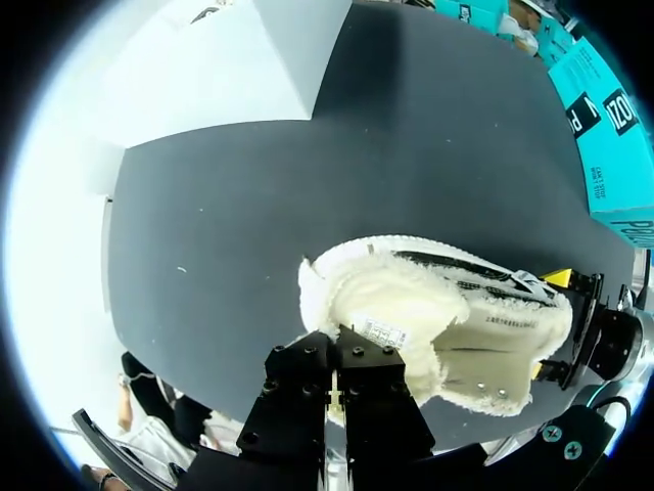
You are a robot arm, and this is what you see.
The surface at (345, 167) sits 18 cm from the camera.
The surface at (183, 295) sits 21 cm from the camera.
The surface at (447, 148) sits 17 cm from the camera.
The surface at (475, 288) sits 15 cm from the camera.
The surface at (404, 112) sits 17 cm from the camera.
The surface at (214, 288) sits 20 cm from the camera.
